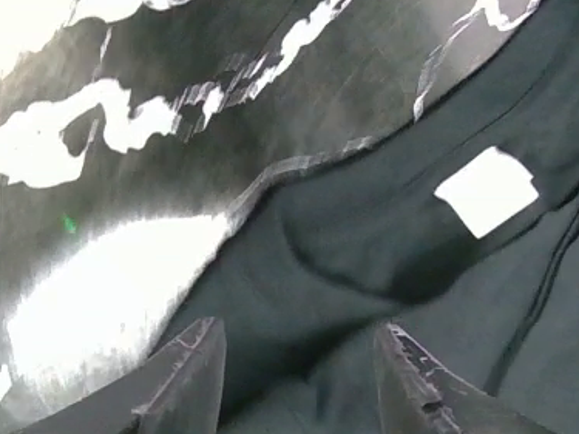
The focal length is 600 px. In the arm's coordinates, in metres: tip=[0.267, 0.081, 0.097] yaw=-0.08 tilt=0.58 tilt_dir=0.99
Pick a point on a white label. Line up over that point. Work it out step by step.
White label: pixel (491, 189)
Spot straight below the gripper: (231, 231)
Gap right in the picture ≈ 0.112 m
Gap up in the picture ≈ 0.010 m
Picture right, in the arm's axes = (cos(yaw), sin(yaw)) = (cos(-0.08), sin(-0.08)) = (0.997, -0.080)
Picture up, in the arm's axes = (-sin(yaw), cos(yaw)) = (0.080, 0.997)
Move = gap right × picture right + gap up × picture up = 0.112 × (0.997, -0.080) + 0.010 × (0.080, 0.997) = (0.112, 0.001) m
Goal = tip + move = (0.267, 0.081) + (0.112, 0.001) = (0.379, 0.082) m
Distance to move = √(0.112² + 0.001²) = 0.112 m
Already lined up (within 0.02 m)? 0.112 ≥ 0.02, so no
